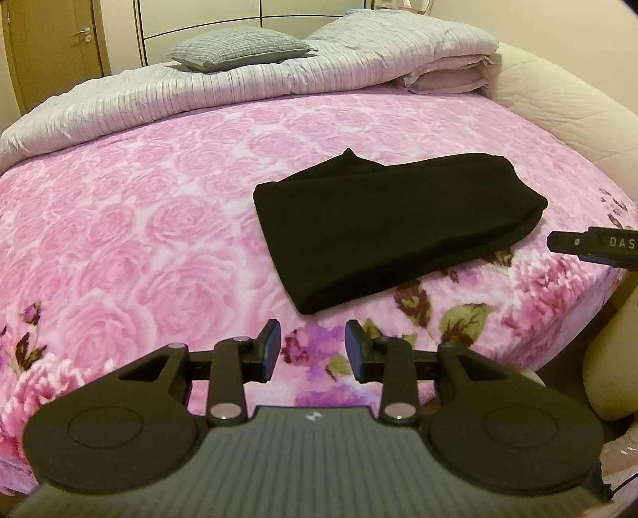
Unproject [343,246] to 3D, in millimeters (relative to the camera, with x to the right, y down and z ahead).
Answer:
(32, -10, 335)

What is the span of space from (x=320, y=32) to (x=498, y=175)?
123.9 centimetres

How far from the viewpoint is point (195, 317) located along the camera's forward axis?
28.2cm

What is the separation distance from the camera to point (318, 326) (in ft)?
0.910

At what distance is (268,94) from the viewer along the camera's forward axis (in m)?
0.764

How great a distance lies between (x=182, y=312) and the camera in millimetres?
285

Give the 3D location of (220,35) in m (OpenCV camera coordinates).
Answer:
(-0.317, -0.740, 0.767)

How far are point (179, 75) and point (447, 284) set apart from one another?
2.943ft

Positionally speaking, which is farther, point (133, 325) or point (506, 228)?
point (506, 228)

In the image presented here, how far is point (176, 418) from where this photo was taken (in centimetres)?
5.5

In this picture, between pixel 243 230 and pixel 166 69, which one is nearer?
pixel 243 230

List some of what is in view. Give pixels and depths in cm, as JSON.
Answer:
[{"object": "folded black garment", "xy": [394, 222], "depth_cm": 36.3}, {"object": "pink rose bedspread", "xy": [159, 222], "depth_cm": 39.6}]

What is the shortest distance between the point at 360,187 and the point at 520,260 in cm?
25.1

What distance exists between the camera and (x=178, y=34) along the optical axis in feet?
4.823

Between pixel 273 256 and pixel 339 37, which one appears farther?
pixel 339 37

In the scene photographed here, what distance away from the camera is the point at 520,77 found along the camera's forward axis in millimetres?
798

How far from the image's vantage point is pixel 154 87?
0.648 m

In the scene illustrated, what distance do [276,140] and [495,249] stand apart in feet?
1.537
